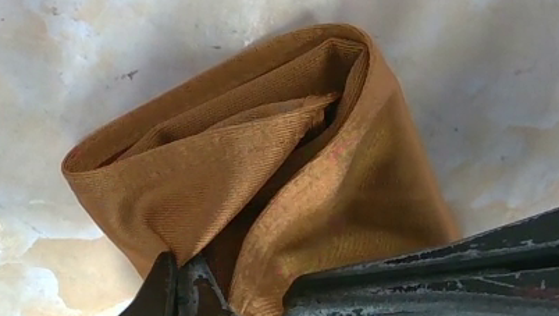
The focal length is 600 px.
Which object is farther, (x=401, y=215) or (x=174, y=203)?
(x=401, y=215)

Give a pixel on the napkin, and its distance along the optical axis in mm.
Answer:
(249, 163), 139 mm

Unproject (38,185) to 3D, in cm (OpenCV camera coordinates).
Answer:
(-6.3, 0.7, 15.0)

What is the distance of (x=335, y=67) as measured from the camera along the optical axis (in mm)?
158

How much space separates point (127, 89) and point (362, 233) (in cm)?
7.2

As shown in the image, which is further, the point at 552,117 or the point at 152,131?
the point at 552,117

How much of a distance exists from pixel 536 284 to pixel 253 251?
6.0 cm

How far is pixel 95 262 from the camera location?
0.540ft

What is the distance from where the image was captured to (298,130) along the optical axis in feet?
0.475

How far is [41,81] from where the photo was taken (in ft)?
0.462

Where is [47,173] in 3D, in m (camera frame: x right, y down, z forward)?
(-0.061, 0.004, 0.150)

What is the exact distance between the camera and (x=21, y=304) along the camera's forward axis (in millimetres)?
160

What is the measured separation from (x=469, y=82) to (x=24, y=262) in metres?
0.140

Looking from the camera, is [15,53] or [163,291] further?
[15,53]

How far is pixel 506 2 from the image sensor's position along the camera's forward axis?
0.611 feet

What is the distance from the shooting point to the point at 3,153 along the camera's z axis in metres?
0.143

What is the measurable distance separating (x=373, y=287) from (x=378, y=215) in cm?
2.7

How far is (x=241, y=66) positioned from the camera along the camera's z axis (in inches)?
6.15
